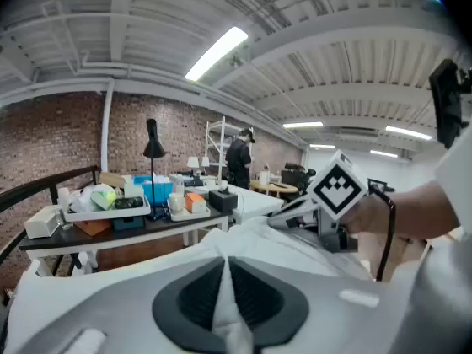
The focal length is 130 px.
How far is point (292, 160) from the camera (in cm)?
586.7
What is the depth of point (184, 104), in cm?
240.2
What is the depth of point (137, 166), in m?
2.184
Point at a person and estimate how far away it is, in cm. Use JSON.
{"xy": [238, 155], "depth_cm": 168.1}
